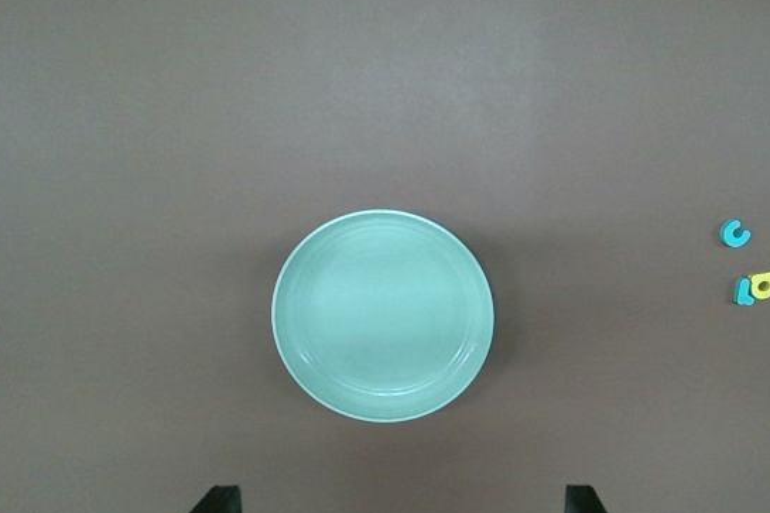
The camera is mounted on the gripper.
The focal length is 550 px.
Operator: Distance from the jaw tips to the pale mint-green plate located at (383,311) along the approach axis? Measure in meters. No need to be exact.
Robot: 0.35 meters forward.
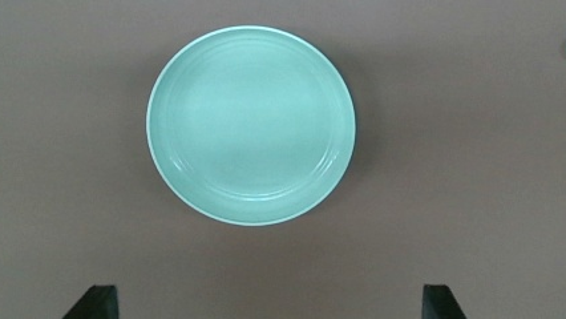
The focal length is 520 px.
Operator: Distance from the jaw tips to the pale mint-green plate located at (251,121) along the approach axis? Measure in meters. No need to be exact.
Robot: 0.35 meters forward.
